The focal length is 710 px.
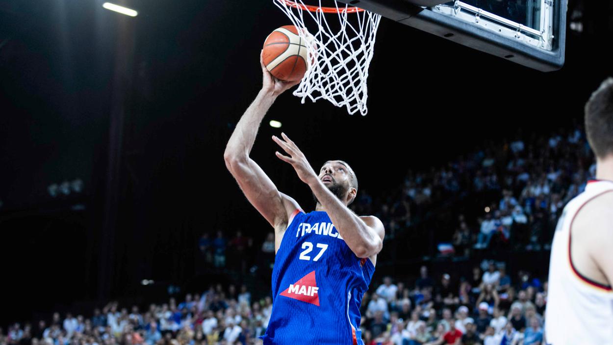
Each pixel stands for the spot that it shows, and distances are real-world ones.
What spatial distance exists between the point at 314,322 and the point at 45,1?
14.1 metres

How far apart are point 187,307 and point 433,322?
7.28 m

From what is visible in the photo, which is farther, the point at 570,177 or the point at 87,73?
the point at 87,73

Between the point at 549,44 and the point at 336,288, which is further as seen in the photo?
the point at 549,44

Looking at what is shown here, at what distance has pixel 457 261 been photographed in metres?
14.1

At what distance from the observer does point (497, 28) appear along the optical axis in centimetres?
466

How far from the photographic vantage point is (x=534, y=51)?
4.75 meters

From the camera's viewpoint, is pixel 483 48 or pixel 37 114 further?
pixel 37 114

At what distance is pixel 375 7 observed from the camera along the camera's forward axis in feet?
13.5

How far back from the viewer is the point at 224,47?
18.1 m

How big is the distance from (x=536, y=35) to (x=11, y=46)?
659 inches

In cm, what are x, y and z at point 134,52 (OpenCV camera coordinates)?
(-457, -319, 1892)

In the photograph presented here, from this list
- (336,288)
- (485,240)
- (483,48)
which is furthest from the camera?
(485,240)

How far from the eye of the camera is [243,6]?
15664 millimetres

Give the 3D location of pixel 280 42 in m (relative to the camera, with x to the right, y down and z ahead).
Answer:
(-0.16, -0.79, 4.31)

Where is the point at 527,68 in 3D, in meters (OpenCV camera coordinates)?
(6.10, -2.86, 19.67)

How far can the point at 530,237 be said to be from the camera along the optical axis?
13062 mm

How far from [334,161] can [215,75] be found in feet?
50.7

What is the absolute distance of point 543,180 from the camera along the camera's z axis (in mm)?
14633

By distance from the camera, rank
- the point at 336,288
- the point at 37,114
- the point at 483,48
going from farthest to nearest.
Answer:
the point at 37,114 → the point at 483,48 → the point at 336,288

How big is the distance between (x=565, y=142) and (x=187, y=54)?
9690mm

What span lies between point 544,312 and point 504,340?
2.85 feet

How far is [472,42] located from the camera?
458 centimetres
